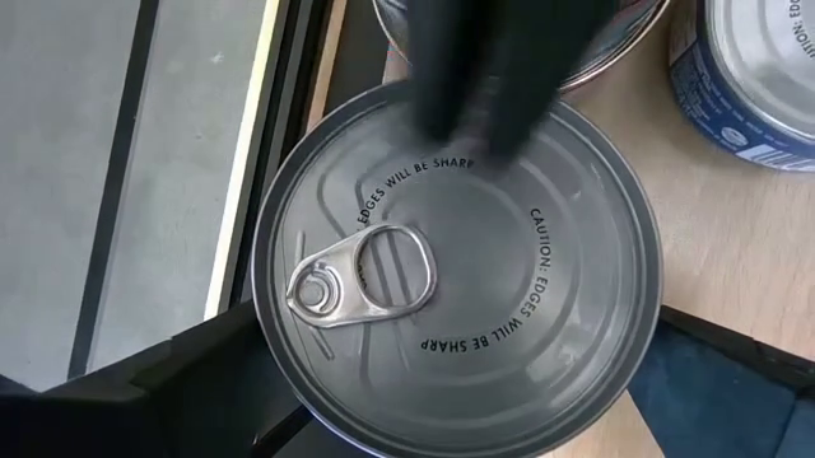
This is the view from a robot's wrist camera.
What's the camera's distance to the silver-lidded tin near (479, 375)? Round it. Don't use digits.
nine centimetres
